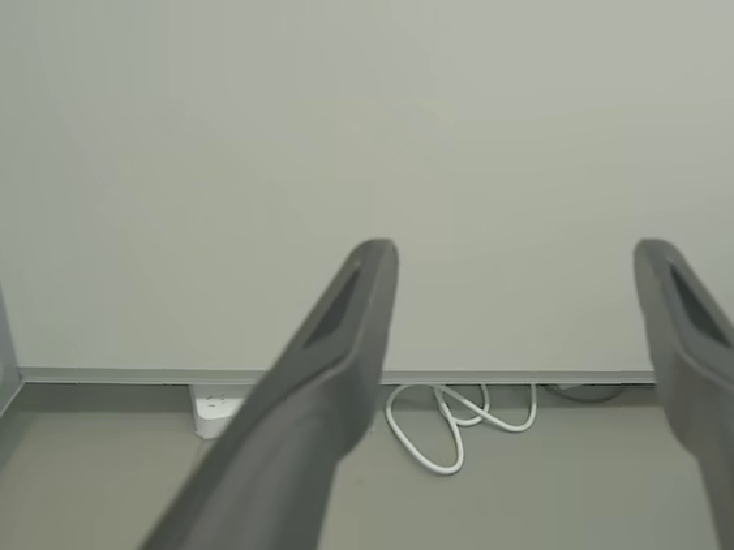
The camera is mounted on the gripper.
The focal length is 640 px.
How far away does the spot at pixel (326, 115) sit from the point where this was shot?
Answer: approximately 62.8 centimeters
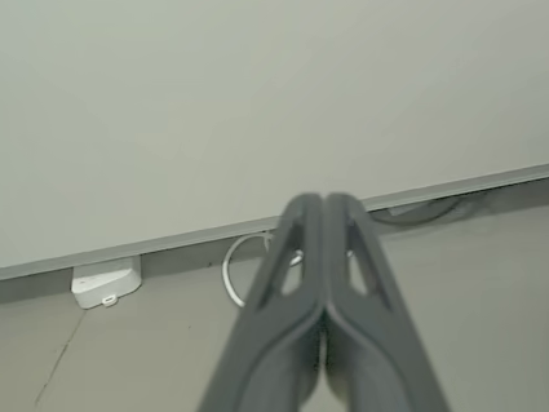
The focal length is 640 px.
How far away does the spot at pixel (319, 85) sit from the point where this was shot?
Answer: approximately 70.6 centimeters
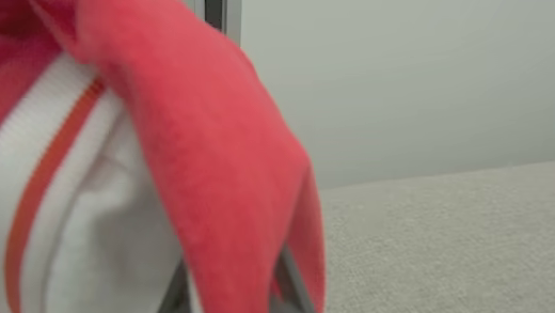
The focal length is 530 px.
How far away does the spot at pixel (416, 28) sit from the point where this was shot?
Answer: approximately 73.1 centimeters
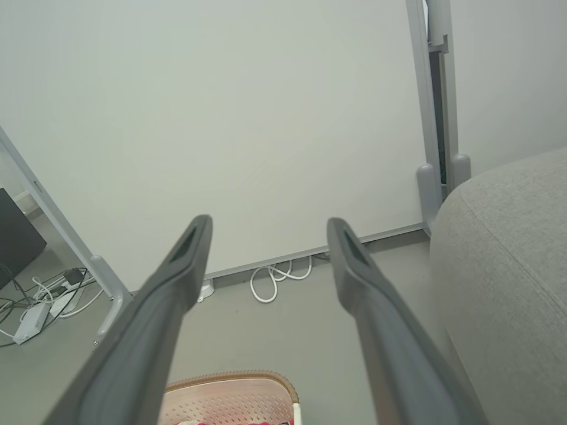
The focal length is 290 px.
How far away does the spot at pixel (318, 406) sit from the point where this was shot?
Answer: approximately 53.6 centimeters
